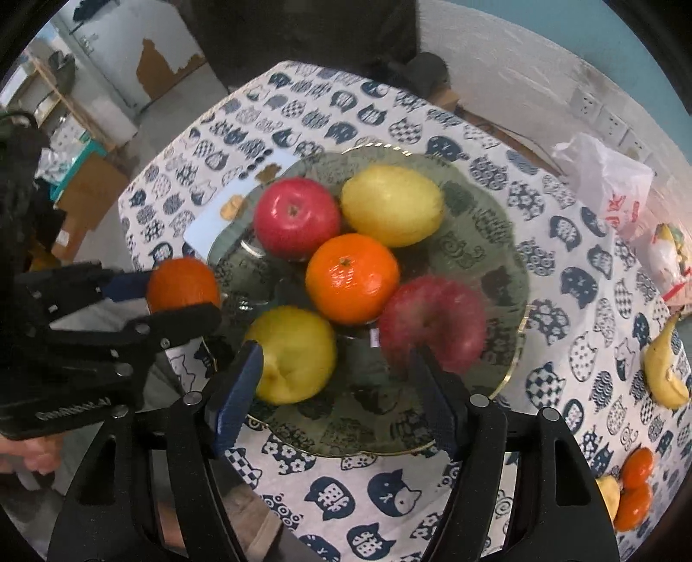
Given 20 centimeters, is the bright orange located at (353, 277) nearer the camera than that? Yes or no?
yes
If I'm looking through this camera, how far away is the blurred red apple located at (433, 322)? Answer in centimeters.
about 14.1 centimeters
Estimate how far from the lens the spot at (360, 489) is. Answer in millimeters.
about 153 millimeters
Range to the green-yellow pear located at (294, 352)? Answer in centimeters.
about 15.7 centimeters
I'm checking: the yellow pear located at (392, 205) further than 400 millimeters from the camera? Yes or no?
no
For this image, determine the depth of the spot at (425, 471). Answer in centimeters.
about 14.5 centimeters
